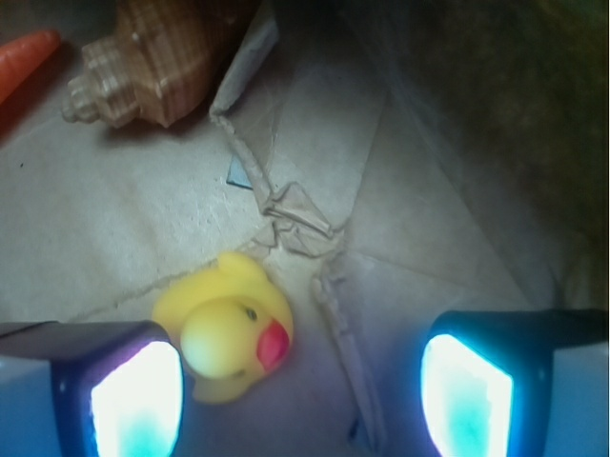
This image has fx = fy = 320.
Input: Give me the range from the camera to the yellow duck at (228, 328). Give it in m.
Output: 0.063
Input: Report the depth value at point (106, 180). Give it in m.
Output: 0.093
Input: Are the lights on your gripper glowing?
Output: Yes, they are.
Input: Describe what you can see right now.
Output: A yellow rubber duck lies on a pale, creased surface between my two glowing gripper fingers, with a brown spiral seashell and part of an orange object near the top left.
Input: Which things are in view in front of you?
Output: A yellow rubber duck, a spiral seashell, part of an orange object and crumpled paper-like material.
